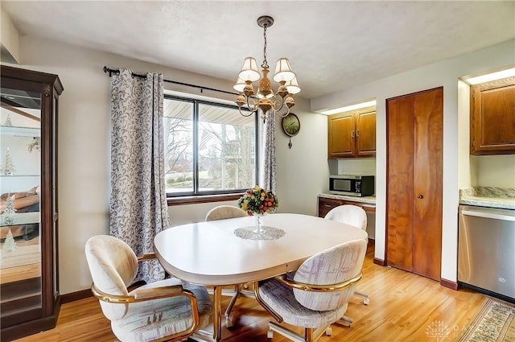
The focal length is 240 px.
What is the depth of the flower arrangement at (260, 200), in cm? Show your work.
Endpoints: (237, 201), (278, 201)
Physical size ≈ 32.7 cm
Size in pixels = 278 − 237 = 41 px
Depth = focal length × physical size ÷ size in pixels = 240 × 32.7 ÷ 41 = 191.4 cm
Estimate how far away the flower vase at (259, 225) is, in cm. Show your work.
Endpoints: (261, 213), (259, 234)
Physical size ≈ 17.9 cm
Size in pixels = √((261 − 259)² + (234 − 213)²) = 21 px
Depth = focal length × physical size ÷ size in pixels = 240 × 17.9 ÷ 21 = 204.6 cm
